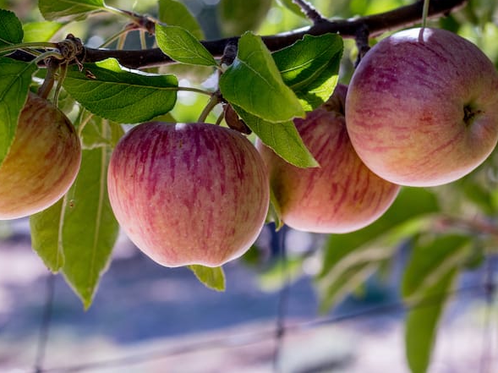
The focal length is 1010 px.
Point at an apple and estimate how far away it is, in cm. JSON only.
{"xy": [188, 193], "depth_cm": 45.6}
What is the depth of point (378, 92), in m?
0.476
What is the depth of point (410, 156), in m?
0.473
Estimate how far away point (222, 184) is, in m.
0.455
